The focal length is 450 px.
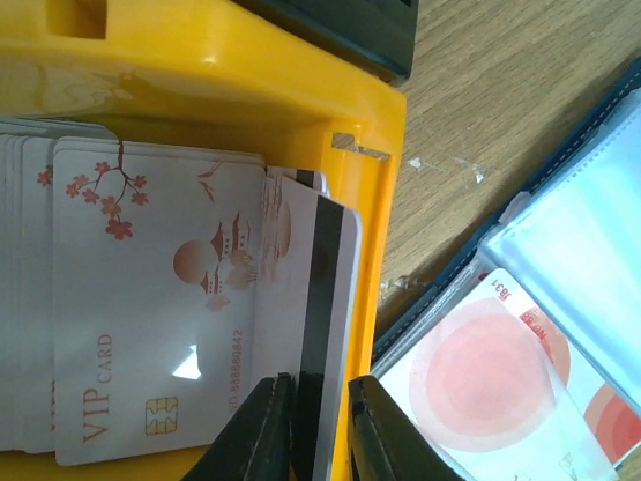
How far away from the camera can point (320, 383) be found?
83 mm

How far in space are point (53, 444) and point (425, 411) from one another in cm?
10.9

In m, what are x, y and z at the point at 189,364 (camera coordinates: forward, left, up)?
(0.126, 0.036, -0.035)

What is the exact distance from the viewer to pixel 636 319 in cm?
14.9

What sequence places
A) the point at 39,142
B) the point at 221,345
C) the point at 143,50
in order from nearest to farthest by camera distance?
1. the point at 143,50
2. the point at 39,142
3. the point at 221,345

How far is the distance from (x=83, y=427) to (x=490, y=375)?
0.121 metres

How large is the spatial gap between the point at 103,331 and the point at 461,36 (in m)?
0.133

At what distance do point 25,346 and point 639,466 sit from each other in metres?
0.217

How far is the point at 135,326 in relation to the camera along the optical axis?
119 millimetres

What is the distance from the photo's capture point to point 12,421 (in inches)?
4.67

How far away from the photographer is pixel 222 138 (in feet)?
0.411

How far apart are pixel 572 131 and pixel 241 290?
115 millimetres

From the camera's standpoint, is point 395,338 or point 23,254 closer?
point 23,254

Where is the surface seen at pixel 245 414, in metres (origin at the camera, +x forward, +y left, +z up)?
(0.072, 0.012, -0.028)

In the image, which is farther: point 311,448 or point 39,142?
point 39,142

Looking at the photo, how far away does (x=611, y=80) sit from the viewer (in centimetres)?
14.6

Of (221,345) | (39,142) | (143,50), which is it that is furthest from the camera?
(221,345)

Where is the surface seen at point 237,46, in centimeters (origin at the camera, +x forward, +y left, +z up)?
(6.7, 1.2, 2.9)

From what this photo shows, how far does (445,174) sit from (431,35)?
0.138ft

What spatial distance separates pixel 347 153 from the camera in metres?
0.094

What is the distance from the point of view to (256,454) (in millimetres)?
61

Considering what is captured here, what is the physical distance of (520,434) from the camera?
0.150 metres
